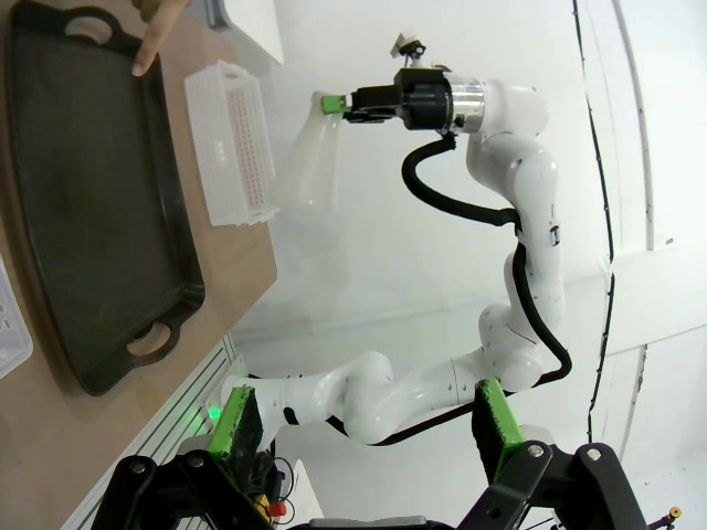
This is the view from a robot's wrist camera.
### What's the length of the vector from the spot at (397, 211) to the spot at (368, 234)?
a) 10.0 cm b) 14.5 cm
b) 14.5 cm

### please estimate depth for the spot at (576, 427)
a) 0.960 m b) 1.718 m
b) 1.718 m

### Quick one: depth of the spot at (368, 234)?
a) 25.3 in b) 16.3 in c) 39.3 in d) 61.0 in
d) 61.0 in

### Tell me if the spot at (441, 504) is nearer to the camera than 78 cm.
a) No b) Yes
a) No

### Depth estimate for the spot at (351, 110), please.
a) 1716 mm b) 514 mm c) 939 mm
b) 514 mm

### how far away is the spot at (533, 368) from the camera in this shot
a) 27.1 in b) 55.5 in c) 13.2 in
a) 27.1 in

